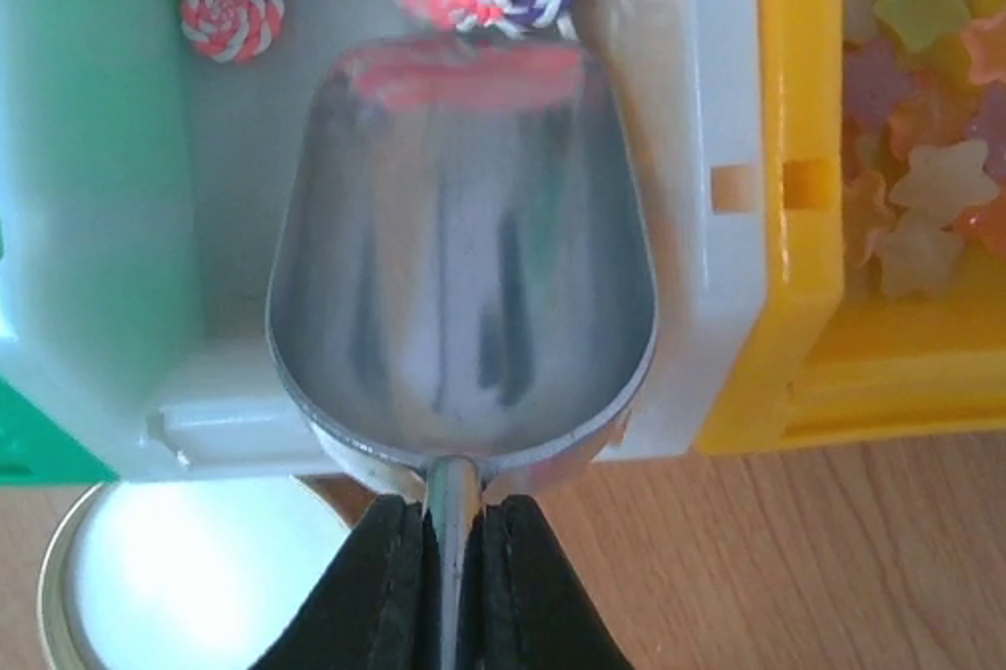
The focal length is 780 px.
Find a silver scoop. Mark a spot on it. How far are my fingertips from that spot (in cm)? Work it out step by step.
Where the fingertips would meet: pixel (457, 538), depth ≈ 9.5 cm
Silver scoop: pixel (463, 302), depth ≈ 12.0 cm
Forward = object depth − fingertip depth = 12.0 − 9.5 = 2.5 cm
Right of the fingertips ≈ 0.1 cm
Down from the fingertips ≈ -2.8 cm
Distance = √(forward² + right² + down²) = √(2.5² + 0.1² + (-2.8)²) = 3.8 cm
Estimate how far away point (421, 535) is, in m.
0.084
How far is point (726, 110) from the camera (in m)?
0.112
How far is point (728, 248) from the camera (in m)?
0.115
